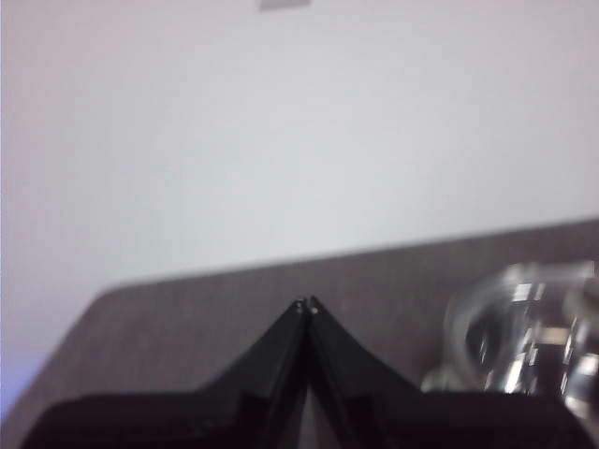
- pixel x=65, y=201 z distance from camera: 76.2 centimetres.
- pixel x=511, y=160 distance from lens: 83.0 centimetres.
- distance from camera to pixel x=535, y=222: 89.2 centimetres.
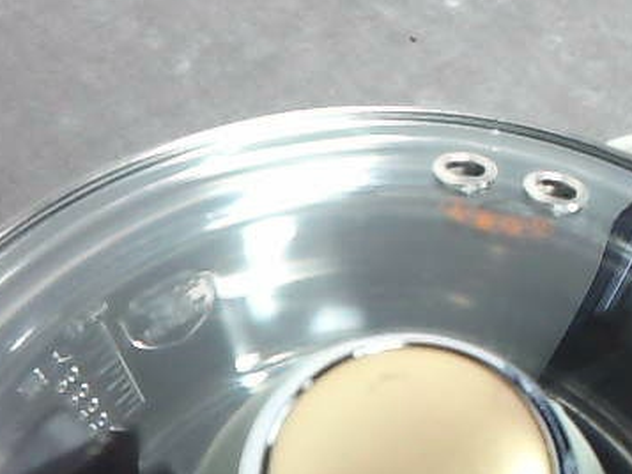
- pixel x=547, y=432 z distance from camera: 11.4 centimetres.
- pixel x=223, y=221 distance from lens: 22.1 centimetres.
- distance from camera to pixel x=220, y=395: 22.6 centimetres.
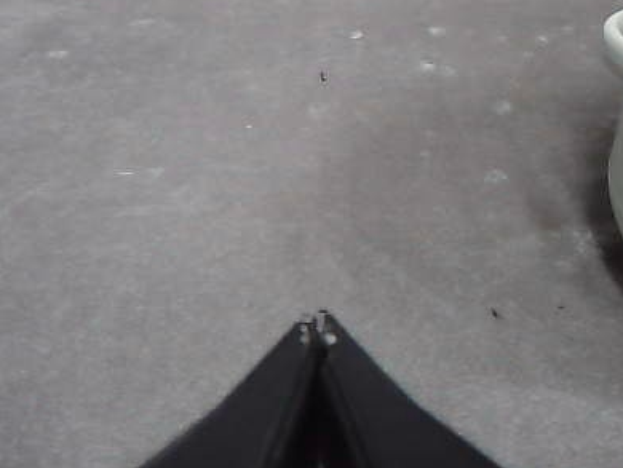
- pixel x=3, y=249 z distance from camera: 36.6 centimetres.
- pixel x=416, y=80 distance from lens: 50.3 centimetres.
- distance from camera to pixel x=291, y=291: 32.7 centimetres.
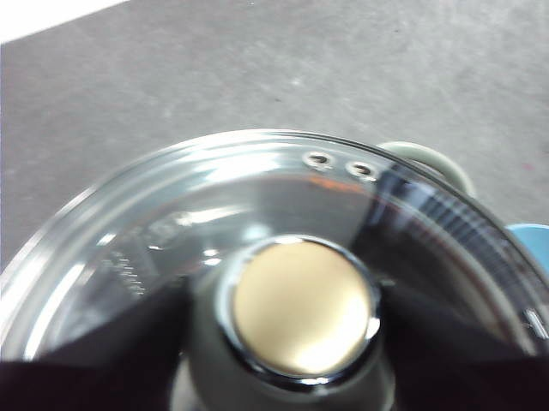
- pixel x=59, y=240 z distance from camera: 16.4 centimetres.
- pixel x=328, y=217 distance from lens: 19.5 centimetres.
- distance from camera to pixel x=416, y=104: 45.6 centimetres.
